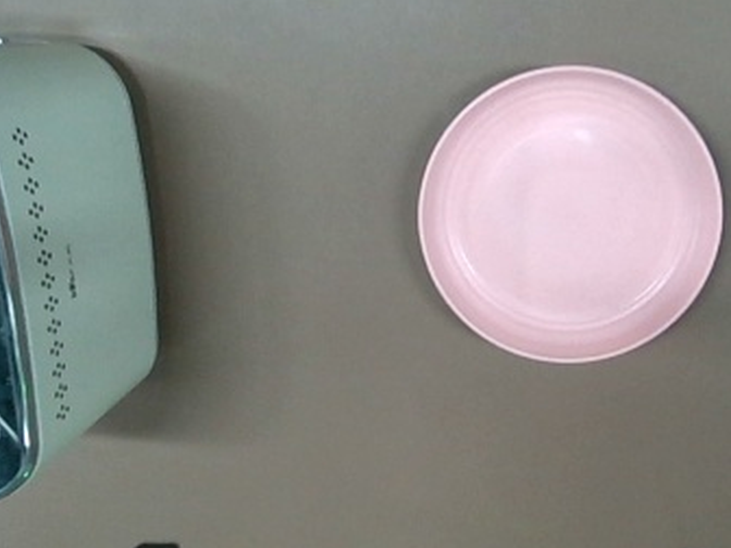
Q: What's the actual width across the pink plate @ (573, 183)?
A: 20.0 cm
